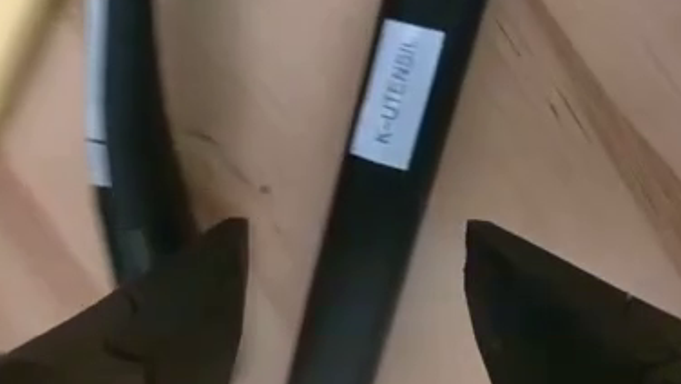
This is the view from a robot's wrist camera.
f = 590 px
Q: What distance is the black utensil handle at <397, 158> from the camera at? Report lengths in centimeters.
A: Measured from the camera, the black utensil handle at <397, 158> is 11.5 cm away.
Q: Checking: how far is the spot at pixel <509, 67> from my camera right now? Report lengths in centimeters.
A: Measured from the camera, the spot at pixel <509, 67> is 12.2 cm away.
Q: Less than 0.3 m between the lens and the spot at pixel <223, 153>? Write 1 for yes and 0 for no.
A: 1
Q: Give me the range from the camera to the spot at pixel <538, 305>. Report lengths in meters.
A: Along the camera's viewing axis, the spot at pixel <538, 305> is 0.082 m out.
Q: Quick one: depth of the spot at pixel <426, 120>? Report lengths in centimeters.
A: The distance between the lens and the spot at pixel <426, 120> is 11.3 cm.
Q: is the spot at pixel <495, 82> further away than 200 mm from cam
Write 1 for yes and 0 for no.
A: 0
